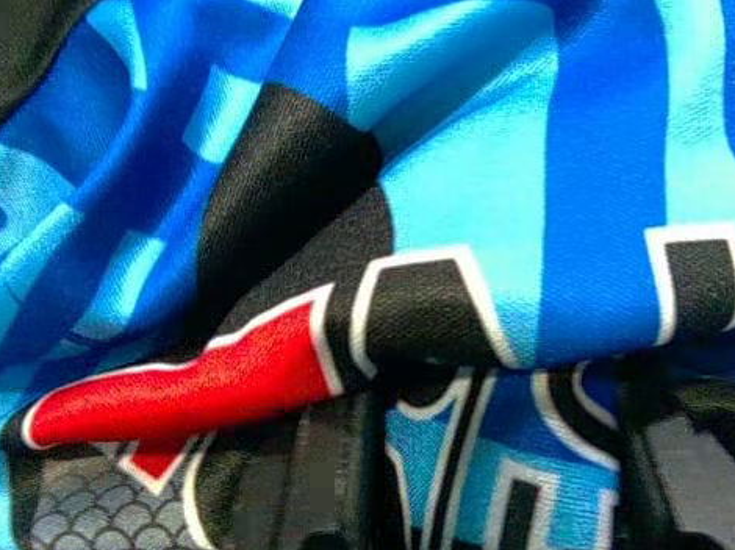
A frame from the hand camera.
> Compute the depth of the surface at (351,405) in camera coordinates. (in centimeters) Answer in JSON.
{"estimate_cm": 8.4}
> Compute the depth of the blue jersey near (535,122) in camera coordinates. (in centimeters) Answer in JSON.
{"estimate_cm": 8.1}
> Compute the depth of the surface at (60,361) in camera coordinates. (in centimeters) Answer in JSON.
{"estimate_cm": 9.8}
